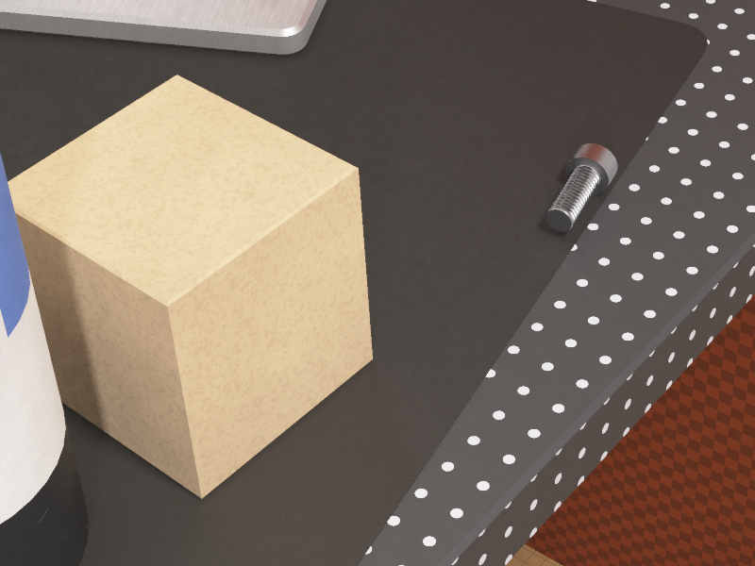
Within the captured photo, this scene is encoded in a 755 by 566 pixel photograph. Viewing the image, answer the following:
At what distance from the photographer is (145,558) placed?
1.625 feet

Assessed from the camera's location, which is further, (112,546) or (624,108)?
(624,108)

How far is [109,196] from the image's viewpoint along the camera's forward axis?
49.4 cm

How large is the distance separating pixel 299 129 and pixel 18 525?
225 millimetres

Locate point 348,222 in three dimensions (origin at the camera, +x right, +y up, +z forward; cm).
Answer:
(-0.8, 1.7, 50.7)

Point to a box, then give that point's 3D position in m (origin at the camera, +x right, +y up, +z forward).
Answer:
[195, 278], at (-0.048, 0.001, 0.466)

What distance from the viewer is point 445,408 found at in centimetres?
53.3

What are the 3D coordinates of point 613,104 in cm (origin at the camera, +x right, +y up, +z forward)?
(8.6, 6.5, 64.2)

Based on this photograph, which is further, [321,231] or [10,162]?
[10,162]

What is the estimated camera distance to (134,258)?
0.474m

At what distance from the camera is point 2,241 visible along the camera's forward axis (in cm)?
41.9

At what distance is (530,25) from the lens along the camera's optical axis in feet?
2.240

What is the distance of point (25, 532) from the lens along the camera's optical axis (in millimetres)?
464

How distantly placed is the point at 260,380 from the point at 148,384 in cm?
3.3

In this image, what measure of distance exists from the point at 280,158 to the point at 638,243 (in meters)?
0.142

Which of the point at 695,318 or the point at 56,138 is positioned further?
the point at 56,138

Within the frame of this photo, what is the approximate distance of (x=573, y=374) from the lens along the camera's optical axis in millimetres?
541

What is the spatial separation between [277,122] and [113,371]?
16.8 centimetres
